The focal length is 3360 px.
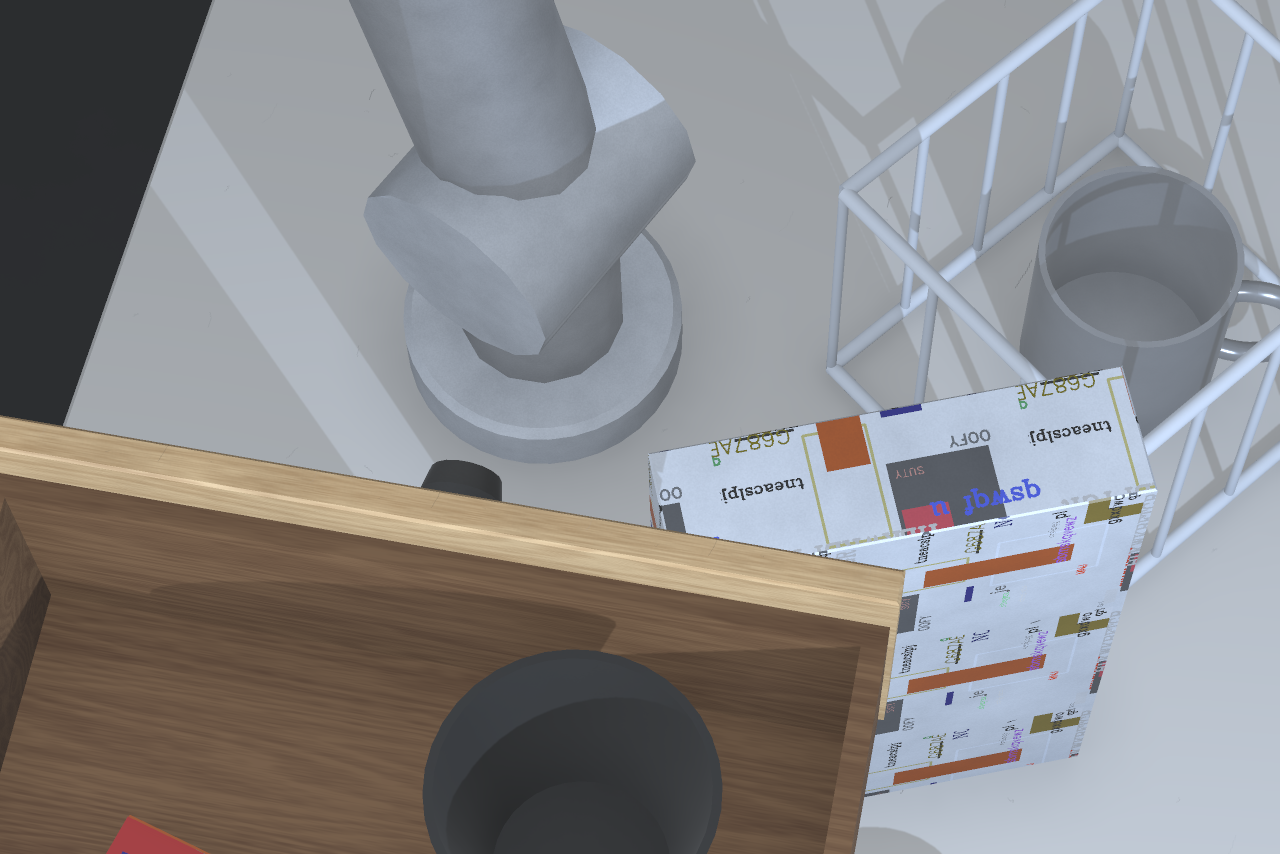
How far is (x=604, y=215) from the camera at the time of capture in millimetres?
1425

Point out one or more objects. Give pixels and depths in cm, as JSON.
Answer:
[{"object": "box", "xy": [974, 544], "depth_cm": 124.8}]

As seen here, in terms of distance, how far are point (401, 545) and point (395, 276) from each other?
563 mm

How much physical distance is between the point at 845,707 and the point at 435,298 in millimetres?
438

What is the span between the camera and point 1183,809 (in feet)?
4.900

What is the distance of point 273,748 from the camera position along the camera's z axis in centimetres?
112.3

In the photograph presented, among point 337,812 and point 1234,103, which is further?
point 1234,103

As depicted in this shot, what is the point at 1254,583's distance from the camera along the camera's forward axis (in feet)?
5.046

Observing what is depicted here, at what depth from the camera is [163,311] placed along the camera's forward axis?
63.27 inches

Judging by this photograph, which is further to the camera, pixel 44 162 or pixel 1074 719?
pixel 44 162

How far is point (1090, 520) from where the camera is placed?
1249mm

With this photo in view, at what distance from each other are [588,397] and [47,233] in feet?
3.964

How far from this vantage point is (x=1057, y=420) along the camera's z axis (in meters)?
1.247

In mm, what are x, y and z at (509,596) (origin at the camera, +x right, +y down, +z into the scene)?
(-41, 54, 1064)

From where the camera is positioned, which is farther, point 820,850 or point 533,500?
point 533,500

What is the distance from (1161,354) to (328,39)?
45.6 centimetres

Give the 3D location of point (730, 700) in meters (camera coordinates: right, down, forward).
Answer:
(0.030, 0.090, 1.112)

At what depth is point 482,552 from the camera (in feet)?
3.467
